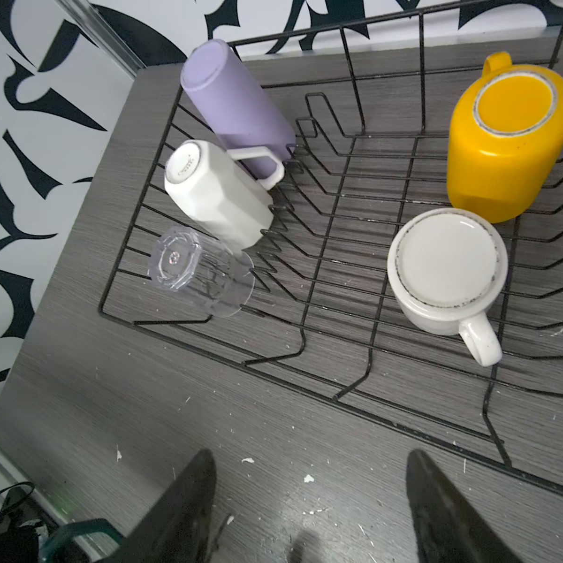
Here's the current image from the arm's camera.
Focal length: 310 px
For the yellow mug at (515, 112) versus the plain white mug at (449, 251) in the camera frame, the vertical direction is up.
The gripper is, relative to the plain white mug at (449, 251) in this image, on the left.
Best lateral move for the gripper to clear the yellow mug at (515, 112): left.
